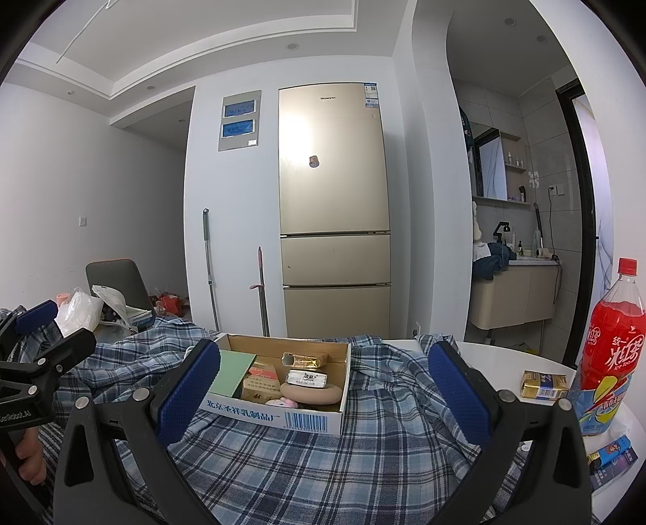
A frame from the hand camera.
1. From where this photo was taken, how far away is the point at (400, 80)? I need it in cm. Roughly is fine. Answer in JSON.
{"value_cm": 137}
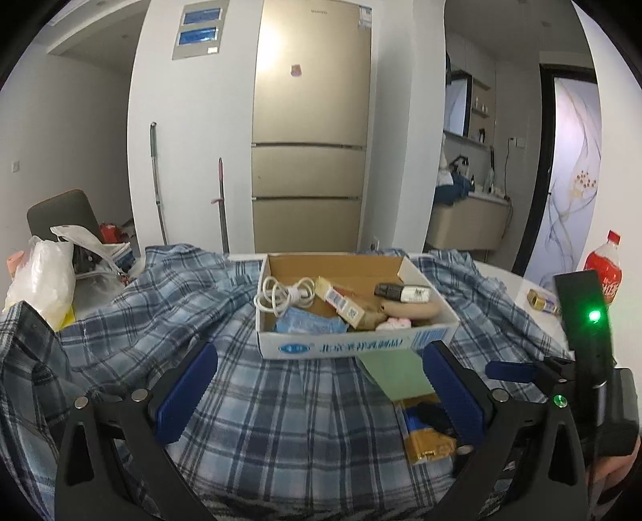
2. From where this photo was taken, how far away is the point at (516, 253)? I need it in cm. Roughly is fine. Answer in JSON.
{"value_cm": 158}
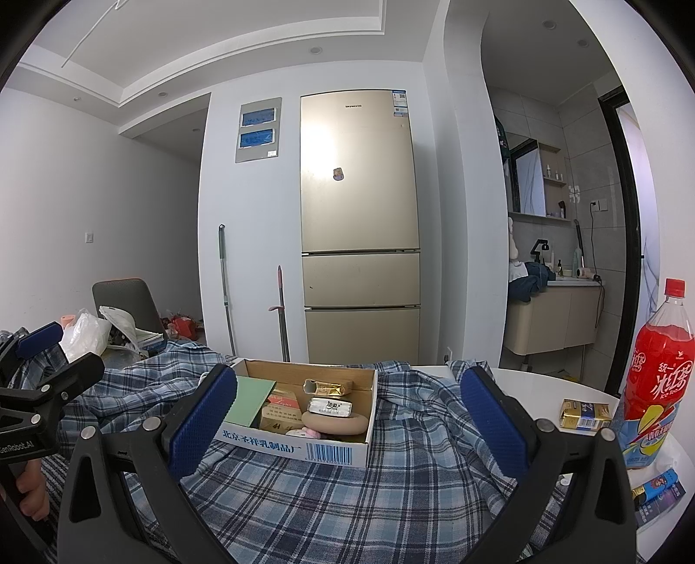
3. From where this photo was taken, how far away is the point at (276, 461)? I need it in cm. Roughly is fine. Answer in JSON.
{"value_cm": 25}
